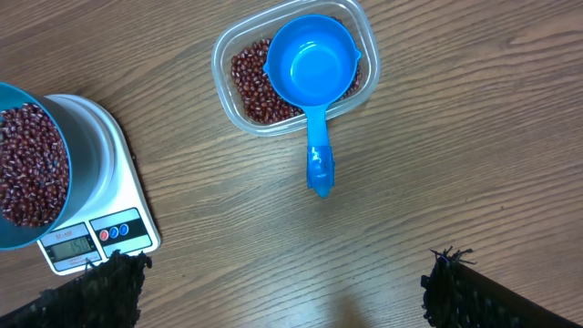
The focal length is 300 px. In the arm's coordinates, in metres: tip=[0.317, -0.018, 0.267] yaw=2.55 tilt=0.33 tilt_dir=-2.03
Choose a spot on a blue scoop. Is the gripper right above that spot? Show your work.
Blue scoop: at (314, 54)
Spot straight below the gripper: (300, 169)
Error right in the picture ≈ 0.015 m
Error up in the picture ≈ 0.130 m
Picture right, in the arm's axes = (cos(yaw), sin(yaw)) = (cos(2.55), sin(2.55)) = (-0.830, 0.558)
Picture up, in the arm's axes = (-sin(yaw), cos(yaw)) = (-0.558, -0.830)
Move = error right × picture right + error up × picture up = 0.015 × (-0.830, 0.558) + 0.130 × (-0.558, -0.830) = (-0.085, -0.100) m
New position = tip + move = (0.317, -0.018) + (-0.085, -0.100) = (0.232, -0.118) m
Distance to move = √((-0.085)² + (-0.100)²) = 0.131 m
Lined up (within 0.02 m)? 0.131 ≥ 0.02, so no
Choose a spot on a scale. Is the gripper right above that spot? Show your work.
Scale: at (112, 226)
Spot straight below the gripper: (300, 169)
Error right in the picture ≈ -0.237 m
Error up in the picture ≈ -0.075 m
Picture right, in the arm's axes = (cos(yaw), sin(yaw)) = (cos(2.55), sin(2.55)) = (-0.830, 0.558)
Picture up, in the arm's axes = (-sin(yaw), cos(yaw)) = (-0.558, -0.830)
Move = error right × picture right + error up × picture up = -0.237 × (-0.830, 0.558) + (-0.075) × (-0.558, -0.830) = (0.239, -0.070) m
New position = tip + move = (0.317, -0.018) + (0.239, -0.070) = (0.556, -0.088) m
Distance to move = √(0.239² + (-0.070)²) = 0.249 m
Lined up (within 0.02 m)? 0.249 ≥ 0.02, so no
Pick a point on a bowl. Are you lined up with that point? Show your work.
Bowl: at (19, 236)
Spot straight below the gripper: (300, 169)
Error right in the picture ≈ -0.295 m
Error up in the picture ≈ -0.066 m
Picture right, in the arm's axes = (cos(yaw), sin(yaw)) = (cos(2.55), sin(2.55)) = (-0.830, 0.558)
Picture up, in the arm's axes = (-sin(yaw), cos(yaw)) = (-0.558, -0.830)
Move = error right × picture right + error up × picture up = -0.295 × (-0.830, 0.558) + (-0.066) × (-0.558, -0.830) = (0.282, -0.110) m
New position = tip + move = (0.317, -0.018) + (0.282, -0.110) = (0.599, -0.128) m
Distance to move = √(0.282² + (-0.110)²) = 0.303 m
Lined up (within 0.02 m)? 0.303 ≥ 0.02, so no
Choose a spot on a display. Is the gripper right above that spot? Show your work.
Display: at (74, 247)
Spot straight below the gripper: (300, 169)
Error right in the picture ≈ -0.292 m
Error up in the picture ≈ -0.105 m
Picture right, in the arm's axes = (cos(yaw), sin(yaw)) = (cos(2.55), sin(2.55)) = (-0.830, 0.558)
Picture up, in the arm's axes = (-sin(yaw), cos(yaw)) = (-0.558, -0.830)
Move = error right × picture right + error up × picture up = -0.292 × (-0.830, 0.558) + (-0.105) × (-0.558, -0.830) = (0.301, -0.076) m
New position = tip + move = (0.317, -0.018) + (0.301, -0.076) = (0.618, -0.094) m
Distance to move = √(0.301² + (-0.076)²) = 0.310 m
Lined up (within 0.02 m)? 0.310 ≥ 0.02, so no
